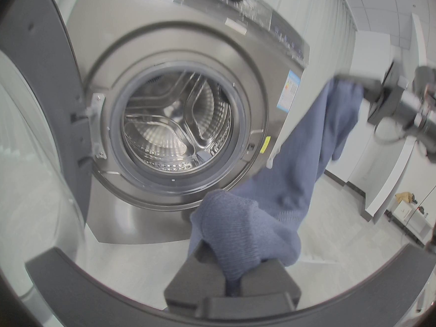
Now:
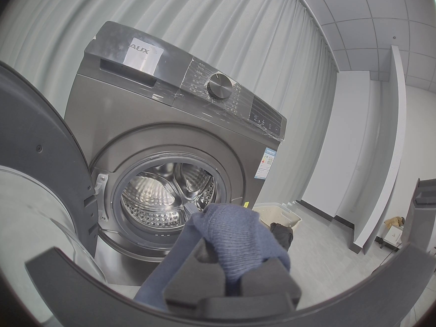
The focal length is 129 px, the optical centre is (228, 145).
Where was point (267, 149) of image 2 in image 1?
[290, 72]
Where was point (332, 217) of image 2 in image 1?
[345, 182]
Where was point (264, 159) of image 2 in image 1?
[287, 84]
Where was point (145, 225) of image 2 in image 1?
[152, 168]
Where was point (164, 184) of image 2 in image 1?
[175, 129]
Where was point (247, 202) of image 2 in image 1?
[268, 138]
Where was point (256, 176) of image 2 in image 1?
[279, 105]
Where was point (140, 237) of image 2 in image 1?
[144, 178]
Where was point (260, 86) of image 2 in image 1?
hidden
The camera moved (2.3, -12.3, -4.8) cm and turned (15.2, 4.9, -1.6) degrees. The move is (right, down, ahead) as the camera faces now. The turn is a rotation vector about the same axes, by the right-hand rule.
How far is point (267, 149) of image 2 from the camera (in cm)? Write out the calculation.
Match in image 1: (290, 72)
Lens distortion: too large to triangulate
Estimated depth ≈ 42.4 cm
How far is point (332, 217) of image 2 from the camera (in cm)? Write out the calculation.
Match in image 1: (345, 182)
Lens distortion: too large to triangulate
Estimated depth ≈ 161.9 cm
